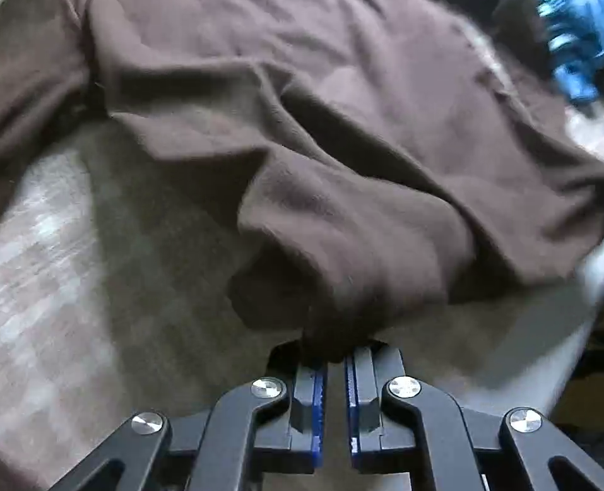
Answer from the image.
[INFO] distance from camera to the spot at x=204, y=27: 236 millimetres
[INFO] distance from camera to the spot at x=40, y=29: 214 millimetres
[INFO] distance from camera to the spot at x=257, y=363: 205 millimetres
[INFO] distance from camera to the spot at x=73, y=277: 189 millimetres
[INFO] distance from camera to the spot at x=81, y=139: 212 millimetres
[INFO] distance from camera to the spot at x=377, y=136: 206 millimetres
